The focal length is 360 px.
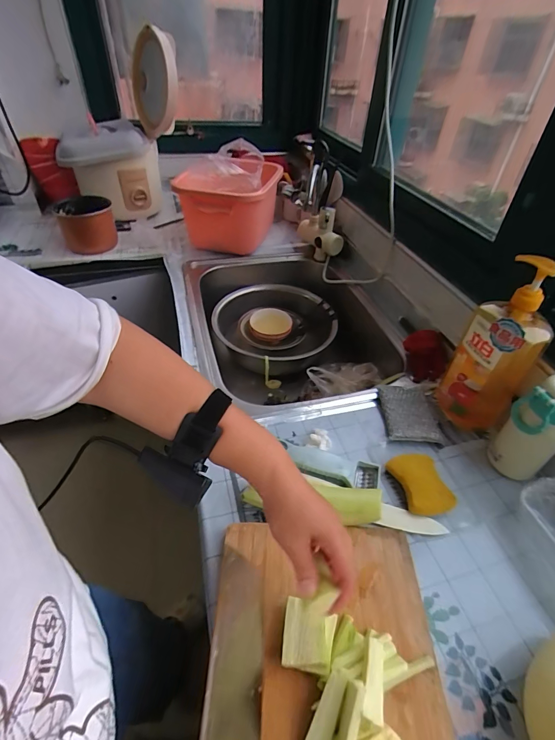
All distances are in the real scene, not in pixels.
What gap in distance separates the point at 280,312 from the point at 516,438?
68.5 centimetres

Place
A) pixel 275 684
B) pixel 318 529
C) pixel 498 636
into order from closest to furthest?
pixel 318 529
pixel 275 684
pixel 498 636

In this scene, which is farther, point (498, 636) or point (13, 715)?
point (498, 636)

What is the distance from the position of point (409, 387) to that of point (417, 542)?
0.29 metres

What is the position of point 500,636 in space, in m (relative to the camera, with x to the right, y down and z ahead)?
(0.257, 0.307, 0.415)

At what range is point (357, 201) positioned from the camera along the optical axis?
1.11 meters

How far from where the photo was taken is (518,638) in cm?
41.4

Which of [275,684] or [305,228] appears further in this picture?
[305,228]

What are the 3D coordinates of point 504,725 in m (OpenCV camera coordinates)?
(0.227, 0.355, 0.360)

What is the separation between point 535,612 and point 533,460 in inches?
7.88

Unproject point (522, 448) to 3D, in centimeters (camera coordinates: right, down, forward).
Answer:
(36.7, 11.8, 54.0)

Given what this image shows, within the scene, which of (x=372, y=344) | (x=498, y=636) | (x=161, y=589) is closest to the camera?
(x=498, y=636)

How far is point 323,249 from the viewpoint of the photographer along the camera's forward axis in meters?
1.06

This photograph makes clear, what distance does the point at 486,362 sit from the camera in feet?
1.80

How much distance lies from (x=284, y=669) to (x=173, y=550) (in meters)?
0.84

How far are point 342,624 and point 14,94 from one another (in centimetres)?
155.2

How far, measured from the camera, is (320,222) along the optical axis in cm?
102.4

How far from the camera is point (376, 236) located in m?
0.97

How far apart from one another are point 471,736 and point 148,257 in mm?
1135

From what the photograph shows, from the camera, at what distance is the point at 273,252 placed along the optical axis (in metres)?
1.11

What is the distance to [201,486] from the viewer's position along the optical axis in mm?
342

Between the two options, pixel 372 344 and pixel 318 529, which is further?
pixel 372 344

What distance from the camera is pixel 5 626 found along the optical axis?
195 mm
